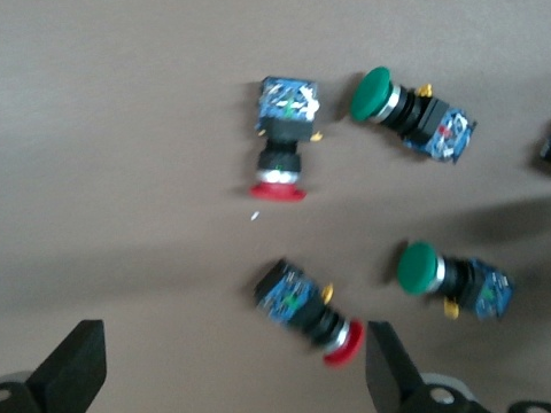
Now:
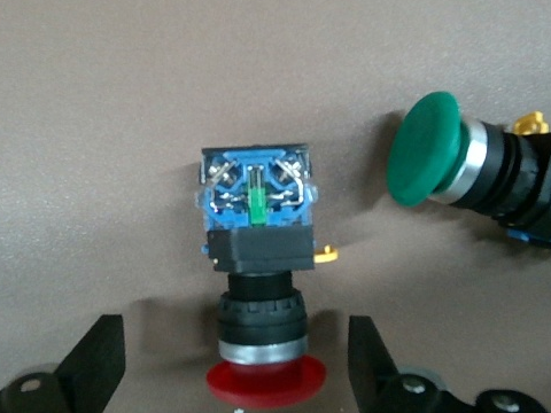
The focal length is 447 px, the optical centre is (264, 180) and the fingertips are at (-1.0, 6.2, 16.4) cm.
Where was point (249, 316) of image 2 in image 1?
[274, 157]
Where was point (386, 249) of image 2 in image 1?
[344, 142]
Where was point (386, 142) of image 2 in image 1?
[353, 87]
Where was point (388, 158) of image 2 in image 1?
[353, 95]
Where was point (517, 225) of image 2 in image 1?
[407, 138]
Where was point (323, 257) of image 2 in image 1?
[314, 137]
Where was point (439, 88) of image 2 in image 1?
[384, 64]
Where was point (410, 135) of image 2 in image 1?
[365, 86]
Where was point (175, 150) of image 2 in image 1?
[249, 73]
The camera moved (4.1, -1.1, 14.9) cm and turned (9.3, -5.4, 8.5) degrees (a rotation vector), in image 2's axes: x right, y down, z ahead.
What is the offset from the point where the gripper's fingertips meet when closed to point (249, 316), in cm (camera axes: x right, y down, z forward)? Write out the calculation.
Match in image 1: (274, 157)
Lens distortion: small
Without the rotation = (274, 157) rotated by (-9.3, 5.4, -8.5) degrees = (318, 225)
Parallax in y = 225 - 316 = -91 px
Pixels from centre = 225 - 180 = 45 px
Depth = (focal length * move down - pixels from centre * move ahead) / parallax = (447 * (-1.1) - 45 * 14.9) / (-91) = (-491.7 - 670.5) / (-91) = -1162.2 / (-91) = 12.8 cm
Right of the camera = (x - centre x) * depth / focal length = (249 - 264) * 12.8 / 447 = -0.4 cm
Down from the camera = (y - centre y) * depth / focal length = (316 - 180) * 12.8 / 447 = 3.9 cm
Offset = (right, down, depth) - fingertips = (-0.4, 3.9, 12.8) - (-1.0, 6.2, 16.4) = (0.6, -2.3, -3.6) cm
Would the fingertips close on that exact spot? no
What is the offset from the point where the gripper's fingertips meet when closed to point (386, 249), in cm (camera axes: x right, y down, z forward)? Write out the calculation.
Match in image 1: (344, 142)
Lens distortion: small
Without the rotation = (344, 142) rotated by (-9.3, 5.4, -8.5) degrees = (387, 200)
Parallax in y = 200 - 249 = -49 px
Pixels from centre = 200 - 180 = 20 px
Depth = (focal length * move down - pixels from centre * move ahead) / parallax = (447 * (-1.1) - 20 * 14.9) / (-49) = (-491.7 - 298) / (-49) = -789.7 / (-49) = 16.1 cm
Right of the camera = (x - centre x) * depth / focal length = (386 - 264) * 16.1 / 447 = 4.4 cm
Down from the camera = (y - centre y) * depth / focal length = (249 - 180) * 16.1 / 447 = 2.5 cm
Offset = (right, down, depth) - fingertips = (4.4, 2.5, 16.1) - (-1.0, 6.2, 16.4) = (5.4, -3.7, -0.3) cm
Would the fingertips close on that exact spot? no
